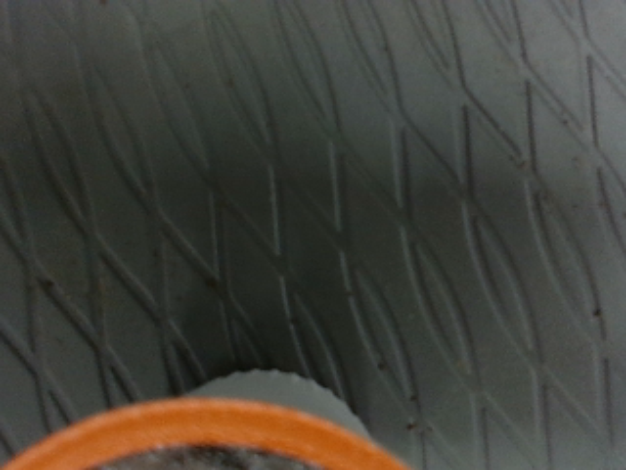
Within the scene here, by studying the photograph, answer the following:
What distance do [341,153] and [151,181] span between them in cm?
2.9

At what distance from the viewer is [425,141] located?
0.298ft

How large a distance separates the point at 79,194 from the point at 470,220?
59mm

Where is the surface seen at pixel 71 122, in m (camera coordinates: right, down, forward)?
(-0.037, -0.017, 0.090)

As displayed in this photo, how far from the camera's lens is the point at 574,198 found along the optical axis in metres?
0.091

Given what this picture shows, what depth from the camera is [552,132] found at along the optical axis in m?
0.091

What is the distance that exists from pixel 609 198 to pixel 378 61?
0.041 meters

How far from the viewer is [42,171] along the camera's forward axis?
90 millimetres

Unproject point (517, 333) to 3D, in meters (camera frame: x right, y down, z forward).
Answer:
(0.030, 0.015, 0.091)

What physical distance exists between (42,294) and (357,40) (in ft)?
0.199

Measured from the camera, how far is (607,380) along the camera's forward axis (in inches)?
3.61

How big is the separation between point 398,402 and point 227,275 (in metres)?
0.032

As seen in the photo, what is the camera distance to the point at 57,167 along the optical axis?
0.295 ft

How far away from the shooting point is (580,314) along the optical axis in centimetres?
9.1

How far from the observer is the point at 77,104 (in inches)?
3.54

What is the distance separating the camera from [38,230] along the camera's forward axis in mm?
90

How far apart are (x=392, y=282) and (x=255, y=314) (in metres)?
0.021

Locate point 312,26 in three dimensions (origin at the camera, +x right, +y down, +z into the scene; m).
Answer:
(-0.002, -0.031, 0.090)
